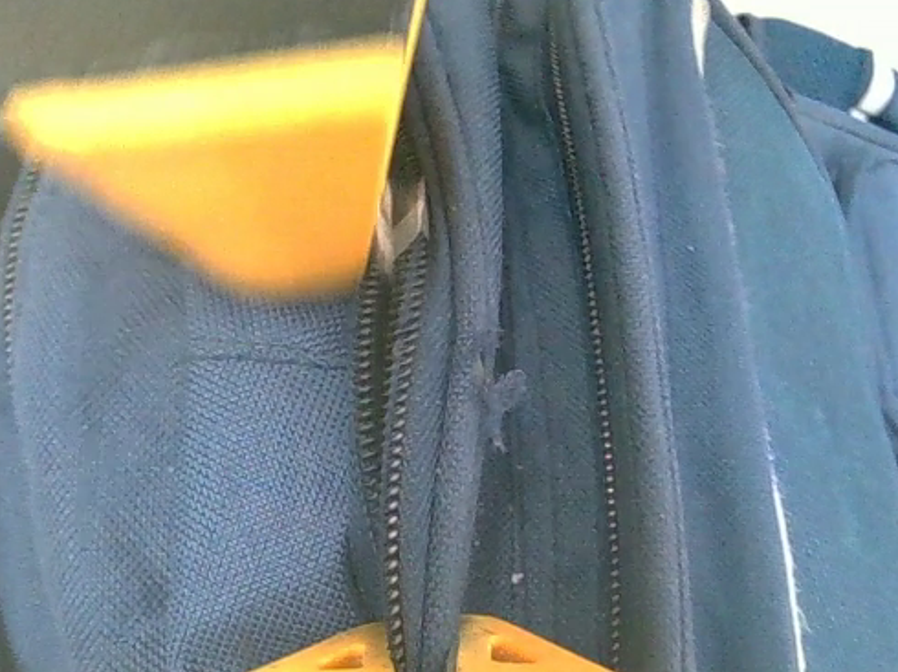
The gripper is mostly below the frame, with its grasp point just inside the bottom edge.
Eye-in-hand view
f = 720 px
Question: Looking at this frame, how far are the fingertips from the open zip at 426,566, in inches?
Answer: That's about 0.8 inches.

